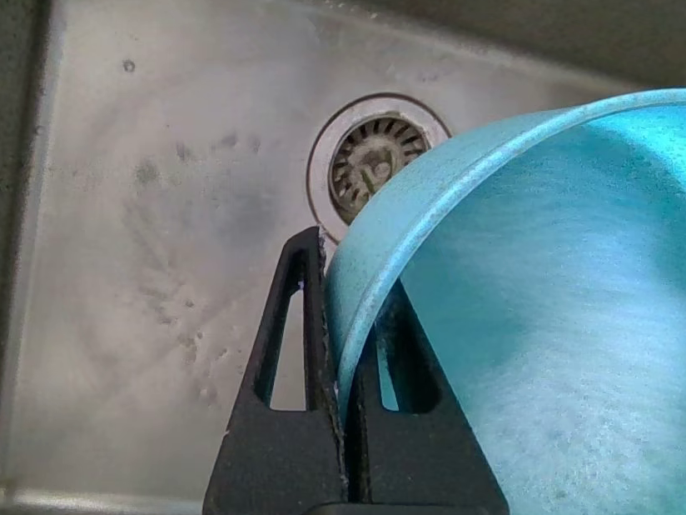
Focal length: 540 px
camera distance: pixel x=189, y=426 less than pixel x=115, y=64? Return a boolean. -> false
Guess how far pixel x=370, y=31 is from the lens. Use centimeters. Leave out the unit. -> 34.3
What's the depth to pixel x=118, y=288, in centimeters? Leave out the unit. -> 34.2
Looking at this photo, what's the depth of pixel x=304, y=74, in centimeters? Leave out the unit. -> 34.0
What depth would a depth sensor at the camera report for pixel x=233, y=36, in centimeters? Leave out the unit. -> 32.1
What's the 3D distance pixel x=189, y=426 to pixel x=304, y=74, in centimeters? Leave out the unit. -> 24.9
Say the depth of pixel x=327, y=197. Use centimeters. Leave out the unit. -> 36.6
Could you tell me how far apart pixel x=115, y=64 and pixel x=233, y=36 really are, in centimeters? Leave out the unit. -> 7.2
